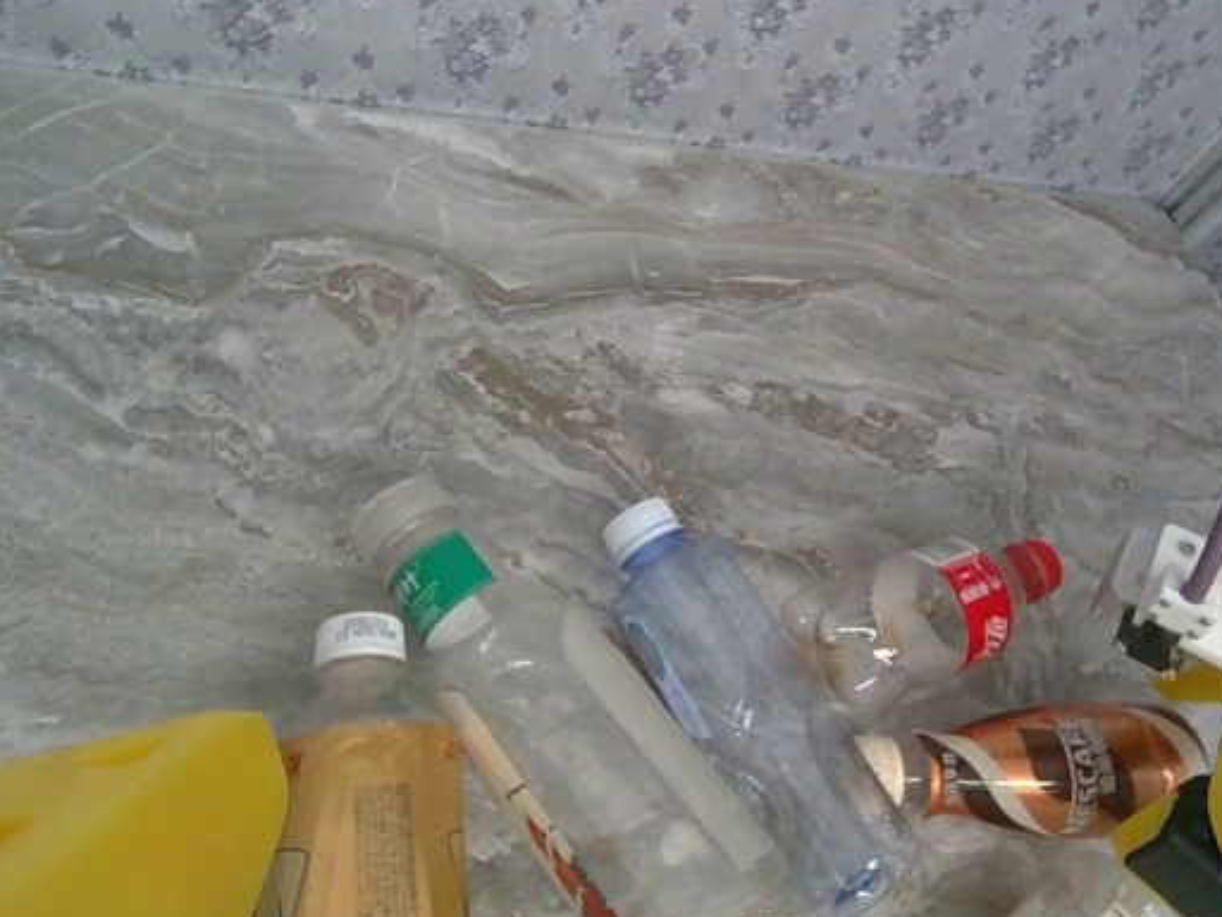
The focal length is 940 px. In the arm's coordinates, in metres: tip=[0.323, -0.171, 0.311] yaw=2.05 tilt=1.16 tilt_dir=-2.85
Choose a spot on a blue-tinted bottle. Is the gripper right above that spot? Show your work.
Blue-tinted bottle: pixel (721, 677)
Going straight down, the gripper lands: below the picture
Gap right in the picture ~ 0.103 m
Gap up in the picture ~ 0.130 m
Picture right, in the arm's axes = (cos(yaw), sin(yaw)) = (cos(2.05), sin(2.05)) = (-0.461, 0.887)
Picture up, in the arm's axes = (-sin(yaw), cos(yaw)) = (-0.887, -0.461)
Move = gap right * picture right + gap up * picture up = 0.103 * (-0.461, 0.887) + 0.130 * (-0.887, -0.461) = (-0.163, 0.031) m
Target = tip + move = (0.323, -0.171) + (-0.163, 0.031) = (0.160, -0.140) m
Distance to move = sqrt((-0.163)**2 + 0.031**2) = 0.166 m
Lined up (within 0.02 m)? 0.166 >= 0.02, so no
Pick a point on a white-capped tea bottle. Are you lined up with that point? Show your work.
White-capped tea bottle: pixel (375, 820)
Going straight down, the gripper lands: below the picture
Gap right in the picture ~ -0.025 m
Gap up in the picture ~ 0.047 m
Picture right, in the arm's axes = (cos(yaw), sin(yaw)) = (cos(2.05), sin(2.05)) = (-0.461, 0.887)
Picture up, in the arm's axes = (-sin(yaw), cos(yaw)) = (-0.887, -0.461)
Move = gap right * picture right + gap up * picture up = -0.025 * (-0.461, 0.887) + 0.047 * (-0.887, -0.461) = (-0.030, -0.044) m
Target = tip + move = (0.323, -0.171) + (-0.030, -0.044) = (0.293, -0.215) m
Distance to move = sqrt((-0.030)**2 + (-0.044)**2) = 0.053 m
Lined up (within 0.02 m)? 0.053 >= 0.02, so no
